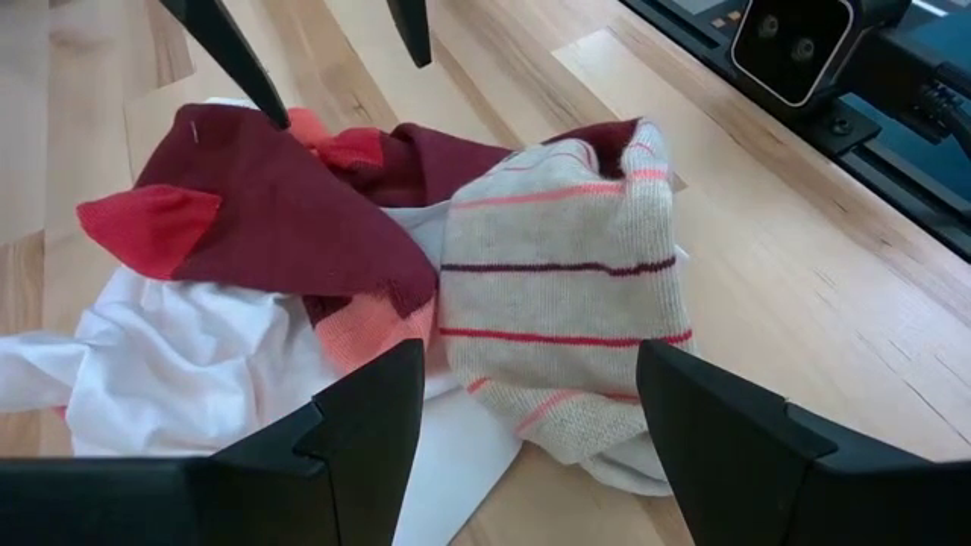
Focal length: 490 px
I need to line up with the white garment near (167,372). How far sideways?
Options: 0.10 m right | 0.10 m left
0.10 m left
From the fingertips, how far forward (along the gripper axis) is the white garment near (167,372)? Measure in m.
0.02 m
